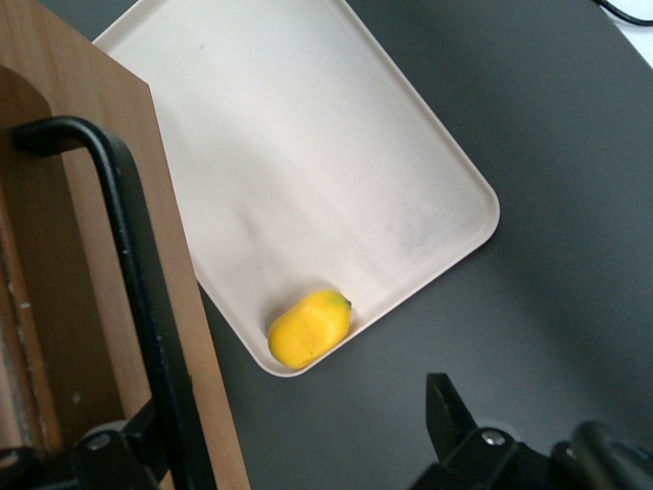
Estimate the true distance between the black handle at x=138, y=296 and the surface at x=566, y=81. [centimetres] 38.7 centimetres
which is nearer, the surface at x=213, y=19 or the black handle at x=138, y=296 The black handle at x=138, y=296
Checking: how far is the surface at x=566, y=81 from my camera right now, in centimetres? 34.4 centimetres
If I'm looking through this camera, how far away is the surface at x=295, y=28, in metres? 0.371 metres
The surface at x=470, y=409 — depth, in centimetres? 36.8 centimetres
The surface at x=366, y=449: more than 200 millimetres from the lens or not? Yes
